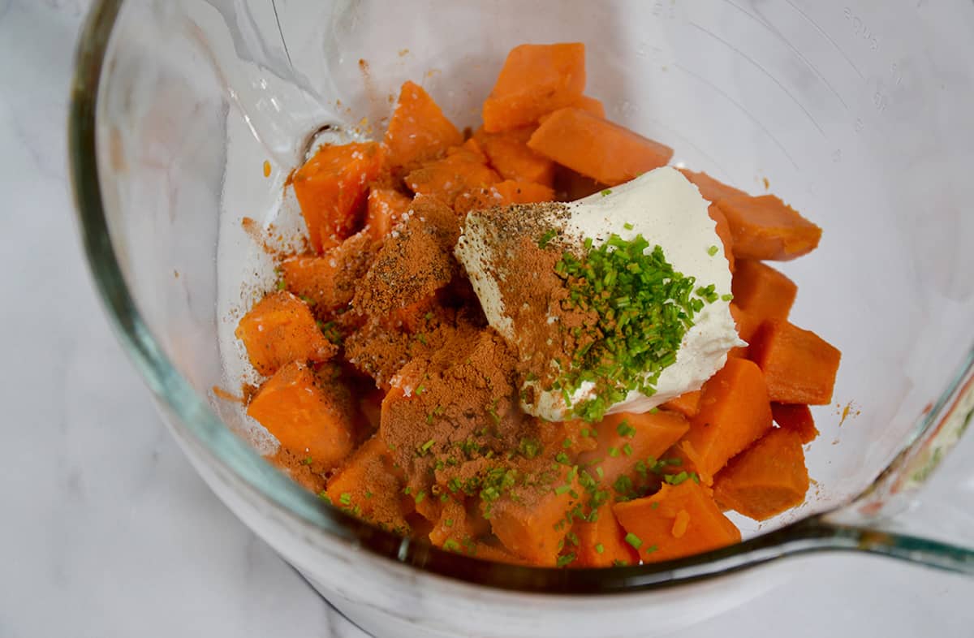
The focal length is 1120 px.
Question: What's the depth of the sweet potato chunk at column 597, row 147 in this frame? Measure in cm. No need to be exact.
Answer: 28

